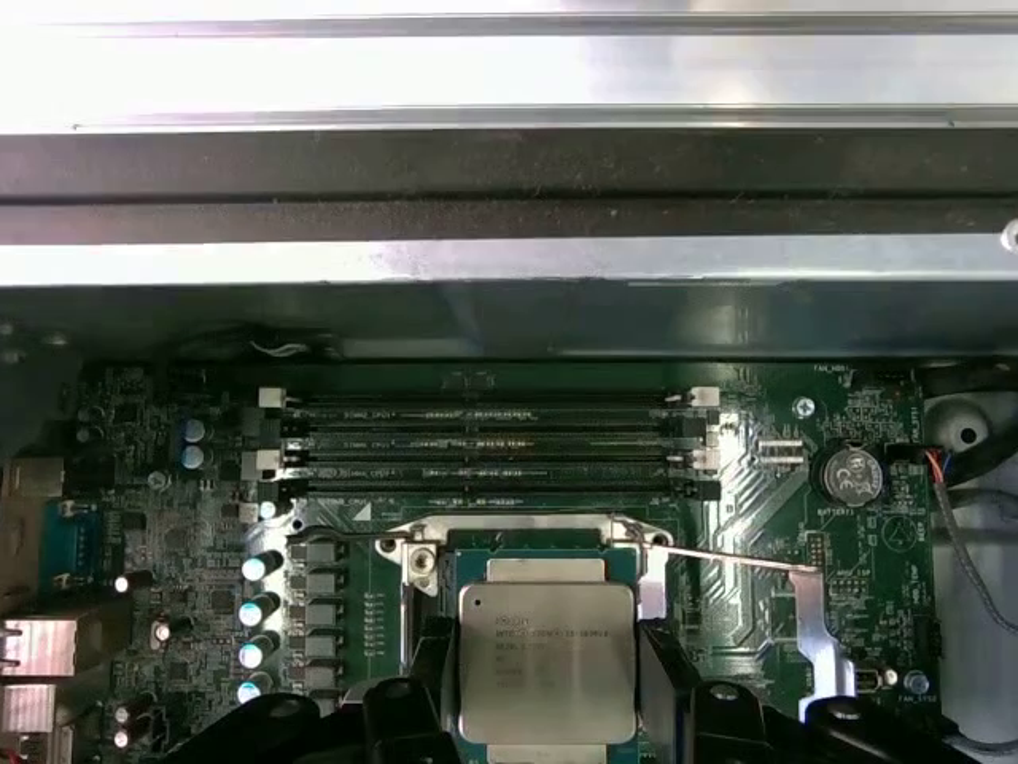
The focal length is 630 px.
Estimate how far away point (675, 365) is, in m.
0.222
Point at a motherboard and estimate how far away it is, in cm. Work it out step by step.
Pixel: (239, 492)
Edge pixels: (44, 567), (930, 514)
Span in the image = √((930 − 44)² + (567 − 514)²) = 888 px
Physical span ≈ 30.5 cm
Distance from the camera = focal length × physical span ÷ span in the image = 630 × 30.5 ÷ 888 = 21.6 cm
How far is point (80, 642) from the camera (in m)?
0.192
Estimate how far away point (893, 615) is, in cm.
21.6
